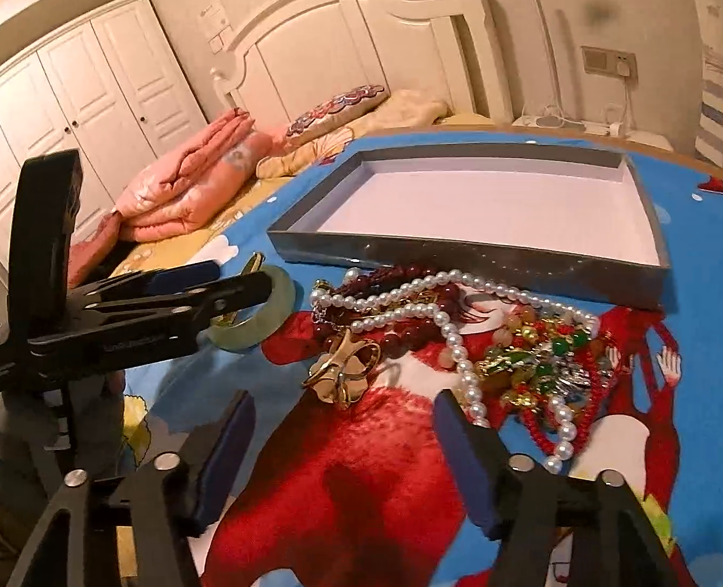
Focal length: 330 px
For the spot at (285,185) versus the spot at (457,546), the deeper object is the spot at (285,185).
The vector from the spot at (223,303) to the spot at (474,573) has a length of 0.170 m.
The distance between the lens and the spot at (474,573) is 0.087 m.
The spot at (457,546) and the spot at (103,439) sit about 0.185 m from each other.
